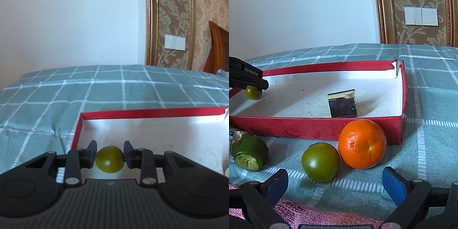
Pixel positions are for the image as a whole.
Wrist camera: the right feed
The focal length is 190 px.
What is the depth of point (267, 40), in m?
0.903
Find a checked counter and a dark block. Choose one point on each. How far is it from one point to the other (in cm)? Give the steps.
Checked counter: at (451, 120), depth ≈ 21.4 cm
Dark block: at (342, 105), depth ≈ 23.1 cm
Offset in the image plane ≈ 14.5 cm
Depth offset = 23.1 - 21.4 = 1.7 cm
Straight-line distance = sqrt(offset in the image plane^2 + depth offset^2) = sqrt(14.5^2 + 1.7^2) = 14.6 cm
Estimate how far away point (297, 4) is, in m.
0.794
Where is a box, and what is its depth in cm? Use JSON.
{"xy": [302, 124], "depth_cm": 21.0}
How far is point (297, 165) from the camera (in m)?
0.193
